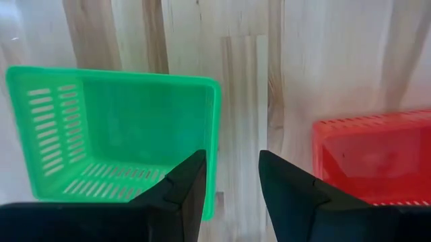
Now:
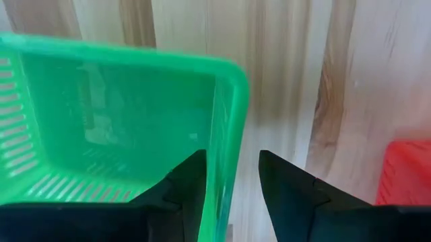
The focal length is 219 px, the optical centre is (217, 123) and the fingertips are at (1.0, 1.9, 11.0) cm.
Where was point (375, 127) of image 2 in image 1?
[304, 115]
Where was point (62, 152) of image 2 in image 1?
[101, 146]
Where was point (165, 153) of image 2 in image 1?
[173, 141]
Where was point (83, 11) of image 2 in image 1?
[123, 48]
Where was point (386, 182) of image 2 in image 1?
[316, 151]
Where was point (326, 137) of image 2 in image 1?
[276, 124]
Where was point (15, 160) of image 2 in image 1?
[74, 152]
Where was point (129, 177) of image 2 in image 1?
[150, 161]
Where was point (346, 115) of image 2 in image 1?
[286, 109]
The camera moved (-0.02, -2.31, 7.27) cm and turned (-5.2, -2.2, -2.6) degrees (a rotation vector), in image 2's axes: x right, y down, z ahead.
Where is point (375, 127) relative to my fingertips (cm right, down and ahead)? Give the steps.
In image 1: (304, 115)
Lens distortion: small
With the camera's turn undone = (304, 115) rotated by (5.2, 2.2, 2.6) degrees = (315, 99)
Parallax in x = 315 − 375 = -60 px
Pixels from centre = 315 − 217 = 98 px
Depth = (focal length × move right − pixels from centre × move ahead) / parallax = (219 × (-0.02) − 98 × 7.27) / (-60) = (-4.38 − 712.46) / (-60) = -716.84 / (-60) = 11.9 cm
Right of the camera = (x − centre x) × depth / focal length = (375 − 217) × 11.9 / 219 = 8.6 cm
Down from the camera = (y − centre y) × depth / focal length = (127 − 123) × 11.9 / 219 = 0.2 cm
Offset = (right, down, depth) − fingertips = (8.6, 0.2, 11.9) − (1.0, 1.9, 11.0) = (7.6, -1.7, 0.9) cm
Would the fingertips close on that exact spot? no
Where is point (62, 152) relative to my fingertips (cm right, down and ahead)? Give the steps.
In image 1: (101, 146)
Lens distortion: small
With the camera's turn undone = (101, 146) rotated by (5.2, 2.2, 2.6) degrees = (112, 121)
Parallax in x = 112 − 62 = 50 px
Pixels from centre = 112 − 217 = -105 px
Depth = (focal length × move right − pixels from centre × move ahead) / parallax = (219 × (-0.02) − (-105) × 7.27) / 50 = (-4.38 − (-763.35)) / 50 = 758.97 / 50 = 15.2 cm
Right of the camera ≈ -10.9 cm
Down from the camera ≈ 2.1 cm
Offset = (right, down, depth) − fingertips = (-10.9, 2.1, 15.2) − (1.0, 1.9, 11.0) = (-11.9, 0.2, 4.2) cm
Would the fingertips close on that exact spot? no
